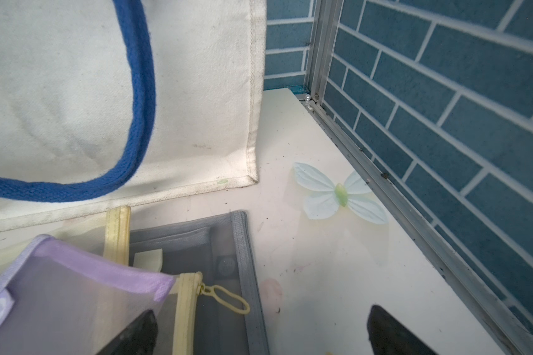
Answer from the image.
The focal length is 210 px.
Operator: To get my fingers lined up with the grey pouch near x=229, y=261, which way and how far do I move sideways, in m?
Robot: Approximately 0.025 m left.
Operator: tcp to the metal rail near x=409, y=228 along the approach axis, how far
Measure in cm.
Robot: Estimated 13.0 cm.
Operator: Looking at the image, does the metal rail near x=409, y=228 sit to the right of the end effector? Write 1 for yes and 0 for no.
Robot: 1
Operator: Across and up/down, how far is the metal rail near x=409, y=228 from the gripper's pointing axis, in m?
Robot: Move the gripper 0.167 m right and 0.047 m down.
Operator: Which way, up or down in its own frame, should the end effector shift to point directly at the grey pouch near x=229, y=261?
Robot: You'd move down.
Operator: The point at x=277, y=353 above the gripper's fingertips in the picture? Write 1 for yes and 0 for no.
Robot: 0.
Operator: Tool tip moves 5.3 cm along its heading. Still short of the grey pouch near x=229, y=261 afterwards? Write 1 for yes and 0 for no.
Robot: 1
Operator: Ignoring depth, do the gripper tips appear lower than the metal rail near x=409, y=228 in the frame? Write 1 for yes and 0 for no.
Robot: 1.
